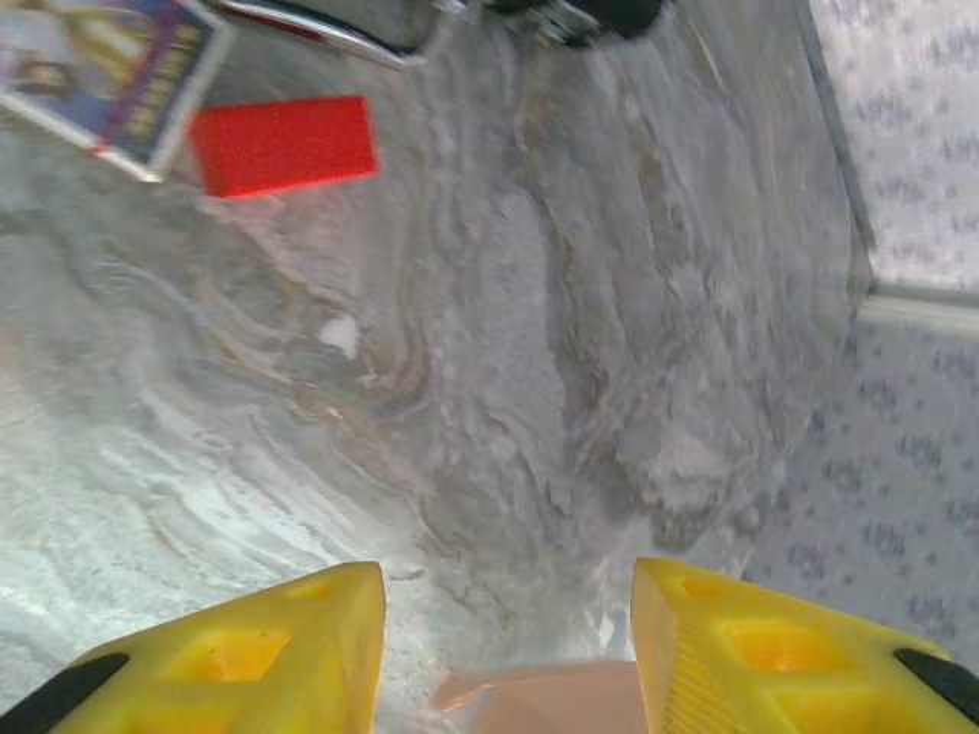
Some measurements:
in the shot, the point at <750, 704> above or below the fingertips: below
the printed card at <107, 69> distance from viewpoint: 184 millimeters
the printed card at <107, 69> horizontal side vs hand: left
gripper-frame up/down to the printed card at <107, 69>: up 76 millimeters
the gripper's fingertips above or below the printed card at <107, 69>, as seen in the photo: below
